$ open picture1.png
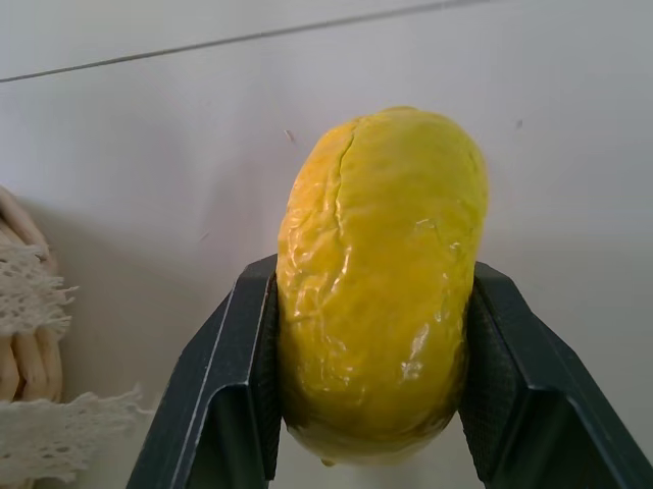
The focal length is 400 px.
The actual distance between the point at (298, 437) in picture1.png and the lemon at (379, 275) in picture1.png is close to 3.2 centimeters.
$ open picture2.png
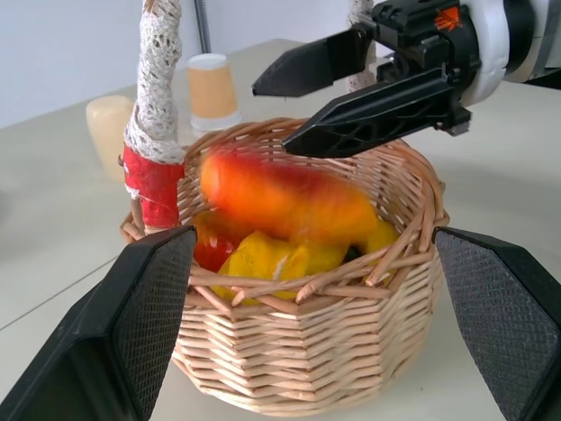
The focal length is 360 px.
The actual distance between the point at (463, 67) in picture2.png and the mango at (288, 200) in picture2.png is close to 11.3 centimeters.
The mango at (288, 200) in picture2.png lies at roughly 21.6 centimeters from the camera.
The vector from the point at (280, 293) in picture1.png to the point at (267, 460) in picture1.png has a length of 2.7 centimeters.
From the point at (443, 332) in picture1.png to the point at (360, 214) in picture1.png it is 2.3 centimeters.
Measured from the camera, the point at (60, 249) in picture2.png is 33.0 centimeters away.
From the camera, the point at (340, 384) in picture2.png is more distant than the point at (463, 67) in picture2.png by 3.7 centimeters.
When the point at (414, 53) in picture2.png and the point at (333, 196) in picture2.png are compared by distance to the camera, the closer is the point at (414, 53) in picture2.png.
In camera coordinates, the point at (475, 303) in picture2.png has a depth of 8.1 centimeters.
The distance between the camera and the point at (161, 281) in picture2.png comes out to 7.7 centimeters.
